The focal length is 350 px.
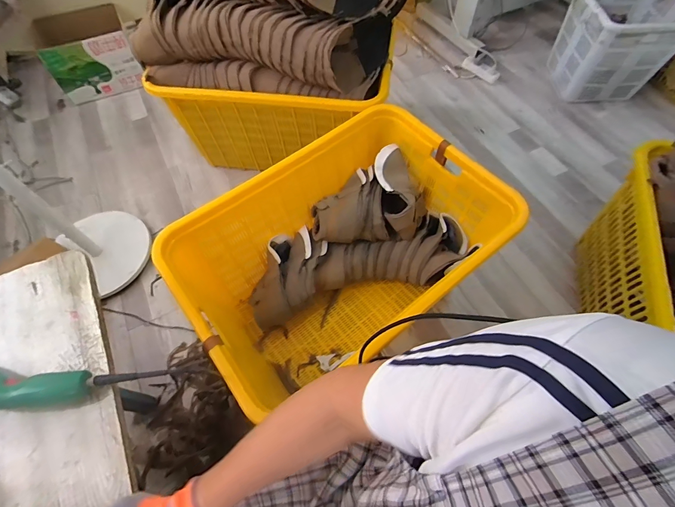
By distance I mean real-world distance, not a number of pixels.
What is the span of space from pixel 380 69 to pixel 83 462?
111.4 centimetres

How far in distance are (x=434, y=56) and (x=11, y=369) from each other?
2035 mm

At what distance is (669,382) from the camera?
5.77 inches

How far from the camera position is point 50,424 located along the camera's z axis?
0.474 m

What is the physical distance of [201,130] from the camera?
4.018ft

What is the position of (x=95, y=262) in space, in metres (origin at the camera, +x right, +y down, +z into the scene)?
(-0.823, 0.032, 1.178)

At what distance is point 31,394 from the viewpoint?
0.459 metres

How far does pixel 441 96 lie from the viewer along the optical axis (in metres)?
1.604

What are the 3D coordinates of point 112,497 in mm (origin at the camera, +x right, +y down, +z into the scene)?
(-282, 305, 433)

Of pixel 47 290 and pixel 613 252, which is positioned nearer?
pixel 47 290

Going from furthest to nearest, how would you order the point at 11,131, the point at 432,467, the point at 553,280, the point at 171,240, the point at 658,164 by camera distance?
the point at 11,131
the point at 553,280
the point at 658,164
the point at 171,240
the point at 432,467

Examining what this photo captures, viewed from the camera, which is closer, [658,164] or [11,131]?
[658,164]

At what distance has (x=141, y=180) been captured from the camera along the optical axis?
1.447m

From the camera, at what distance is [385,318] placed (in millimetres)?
1069

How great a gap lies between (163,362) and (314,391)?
0.884 m

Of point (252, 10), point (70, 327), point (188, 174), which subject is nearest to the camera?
point (70, 327)

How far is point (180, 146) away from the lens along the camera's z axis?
1.552m

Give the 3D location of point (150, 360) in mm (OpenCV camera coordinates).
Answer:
(-569, 325, 1053)

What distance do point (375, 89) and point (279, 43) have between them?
0.309 m

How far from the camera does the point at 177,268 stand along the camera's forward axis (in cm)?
80.2

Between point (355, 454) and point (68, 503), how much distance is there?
14.35 inches

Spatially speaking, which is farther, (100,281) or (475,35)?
(475,35)
